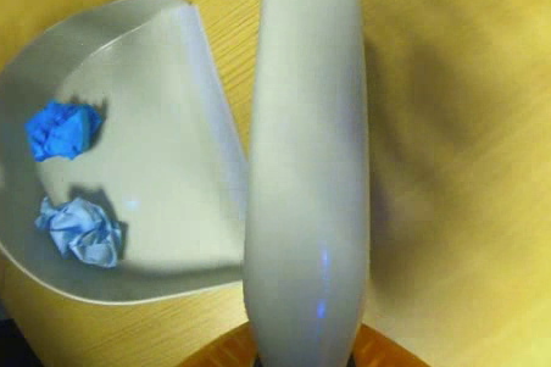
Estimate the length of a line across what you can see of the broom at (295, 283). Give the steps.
Physical size ≈ 3.0 cm
Endpoints: (243, 282), (365, 286)
Size in the image = √((365 − 243)² + (286 − 282)²) = 122 px
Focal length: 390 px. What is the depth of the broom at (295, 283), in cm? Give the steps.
Depth = focal length × physical size ÷ size in the image = 390 × 3.0 ÷ 122 = 9.6 cm
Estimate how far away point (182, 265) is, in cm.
19.5
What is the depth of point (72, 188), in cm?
21.2
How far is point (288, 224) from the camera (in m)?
0.090
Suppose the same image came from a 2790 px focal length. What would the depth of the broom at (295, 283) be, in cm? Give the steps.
Depth = focal length × physical size ÷ size in the image = 2790 × 3.0 ÷ 122 = 68.6 cm
